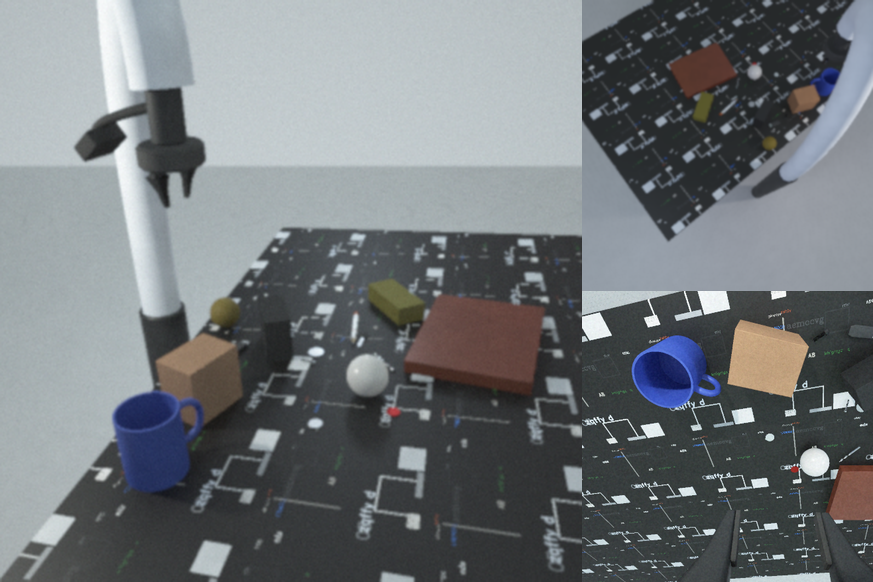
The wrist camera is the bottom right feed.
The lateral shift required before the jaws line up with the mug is 17.2cm to the left.
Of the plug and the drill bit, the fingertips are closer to the plug.
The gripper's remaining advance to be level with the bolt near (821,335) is 31.4cm.
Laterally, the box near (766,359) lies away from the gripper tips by 0.3cm to the left.
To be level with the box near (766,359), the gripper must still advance 22.8cm.
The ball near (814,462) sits 34.6cm from the gripper's fingertips.
